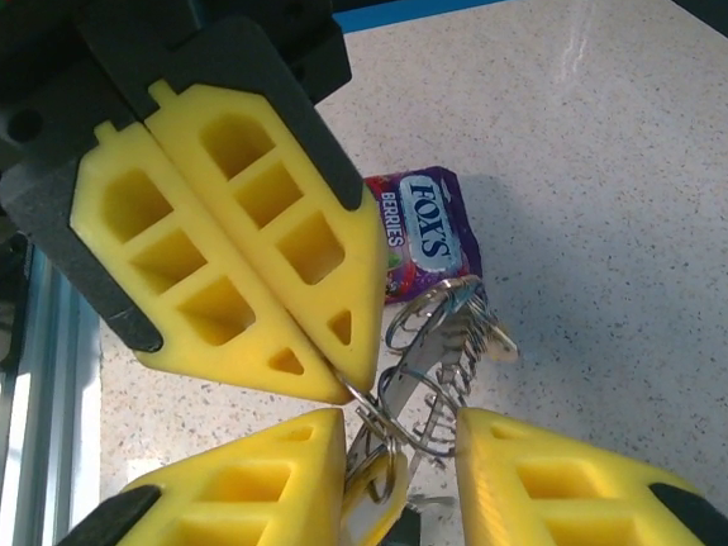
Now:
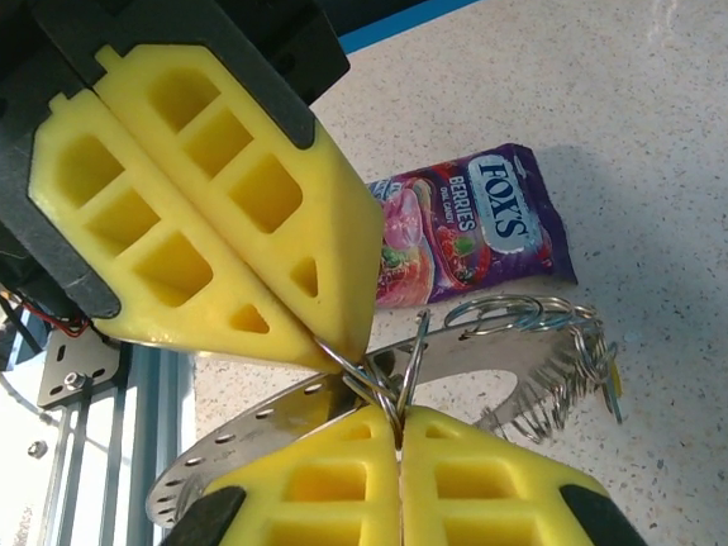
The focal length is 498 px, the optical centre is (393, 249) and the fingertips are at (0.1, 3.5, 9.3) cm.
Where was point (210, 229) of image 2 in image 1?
[256, 276]
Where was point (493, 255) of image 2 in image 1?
[417, 272]
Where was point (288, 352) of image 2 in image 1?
[318, 390]
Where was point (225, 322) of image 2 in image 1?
[264, 363]
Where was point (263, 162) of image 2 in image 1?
[311, 218]
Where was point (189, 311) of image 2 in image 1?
[230, 350]
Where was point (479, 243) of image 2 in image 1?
[405, 260]
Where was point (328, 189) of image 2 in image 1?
[369, 250]
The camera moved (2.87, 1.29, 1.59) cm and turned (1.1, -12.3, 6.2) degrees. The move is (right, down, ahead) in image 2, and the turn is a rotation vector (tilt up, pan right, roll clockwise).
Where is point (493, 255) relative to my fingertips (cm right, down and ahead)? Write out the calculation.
In image 1: (417, 272)
Lens distortion: small
With the camera's turn undone = (417, 272) rotated by (-1.1, 12.3, -6.2) degrees = (530, 274)
Parallax in x = 530 - 493 = 37 px
Pixels from centre = 530 - 393 = 137 px
Depth = (focal length * move right - pixels from centre * move ahead) / parallax = (498 * 2.87 - 137 * 1.59) / 37 = (1429.26 - 217.83) / 37 = 1211.43 / 37 = 32.7 cm
Right of the camera = (x - centre x) * depth / focal length = (493 - 393) * 32.7 / 498 = 6.6 cm
Down from the camera = (y - centre y) * depth / focal length = (255 - 249) * 32.7 / 498 = 0.4 cm
Offset = (right, down, depth) - fingertips = (6.6, 0.4, 32.7) - (0.1, 3.5, 9.3) = (6.5, -3.1, 23.4) cm
Between the fingers? no
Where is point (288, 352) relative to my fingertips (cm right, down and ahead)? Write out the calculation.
In image 1: (318, 390)
Lens distortion: small
With the camera's turn undone = (318, 390) rotated by (-1.1, 12.3, -6.2) degrees = (441, 401)
Parallax in x = 441 - 288 = 153 px
Pixels from centre = 441 - 393 = 48 px
Depth = (focal length * move right - pixels from centre * move ahead) / parallax = (498 * 2.87 - 48 * 1.59) / 153 = (1429.26 - 76.32) / 153 = 1352.94 / 153 = 8.8 cm
Right of the camera = (x - centre x) * depth / focal length = (288 - 393) * 8.8 / 498 = -1.9 cm
Down from the camera = (y - centre y) * depth / focal length = (352 - 249) * 8.8 / 498 = 1.8 cm
Offset = (right, down, depth) - fingertips = (-1.9, 1.8, 8.8) - (0.1, 3.5, 9.3) = (-2.0, -1.7, -0.5) cm
Between the fingers? maybe
